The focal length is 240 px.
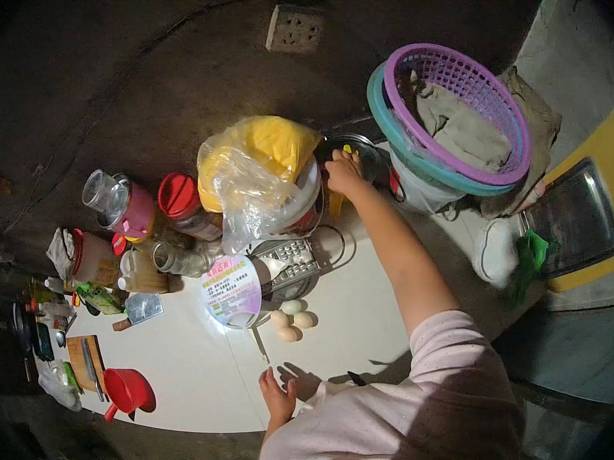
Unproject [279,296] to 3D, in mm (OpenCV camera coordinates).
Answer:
(-69, 167, 576)

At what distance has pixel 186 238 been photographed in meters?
0.625

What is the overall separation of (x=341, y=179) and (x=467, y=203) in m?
0.448

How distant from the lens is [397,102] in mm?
302

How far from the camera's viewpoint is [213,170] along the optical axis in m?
0.382

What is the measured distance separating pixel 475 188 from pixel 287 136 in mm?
350

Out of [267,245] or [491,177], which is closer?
[491,177]

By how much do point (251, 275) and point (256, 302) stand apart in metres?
0.067

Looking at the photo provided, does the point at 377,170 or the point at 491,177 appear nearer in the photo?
the point at 491,177

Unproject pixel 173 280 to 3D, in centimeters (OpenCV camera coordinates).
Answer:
(-41.8, 15.9, 64.0)

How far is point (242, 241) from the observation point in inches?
15.78

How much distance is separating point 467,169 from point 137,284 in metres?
0.848

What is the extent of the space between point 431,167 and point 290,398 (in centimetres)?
53.6

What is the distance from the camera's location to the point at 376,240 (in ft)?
1.212

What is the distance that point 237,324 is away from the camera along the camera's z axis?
22.61 inches

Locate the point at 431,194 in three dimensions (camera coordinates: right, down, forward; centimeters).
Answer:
(27.1, -7.7, 45.8)

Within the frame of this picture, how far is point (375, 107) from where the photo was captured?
346 millimetres

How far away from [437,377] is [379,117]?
371mm

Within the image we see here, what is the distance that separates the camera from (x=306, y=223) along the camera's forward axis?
2.012 feet

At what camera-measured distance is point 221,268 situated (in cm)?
60.3
